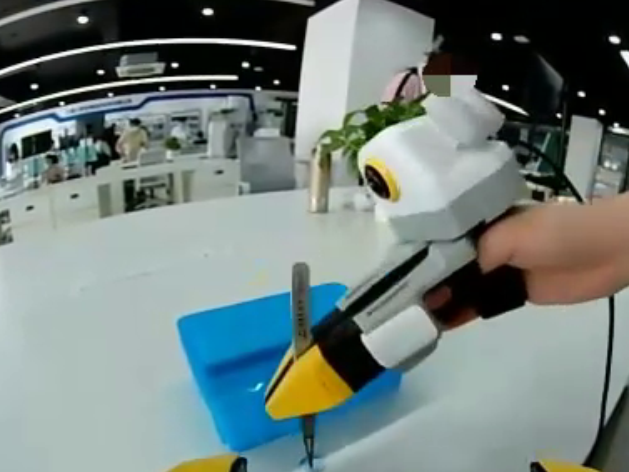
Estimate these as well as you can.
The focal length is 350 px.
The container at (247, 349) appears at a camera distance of 31.3 cm.
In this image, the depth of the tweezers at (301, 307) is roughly 17.7 cm.
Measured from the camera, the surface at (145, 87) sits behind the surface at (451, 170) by 427.5 cm.
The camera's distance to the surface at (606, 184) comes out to 415.2 cm.
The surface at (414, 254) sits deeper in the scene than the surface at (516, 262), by 3.8 cm.
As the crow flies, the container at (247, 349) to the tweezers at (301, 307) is 16.2 cm.
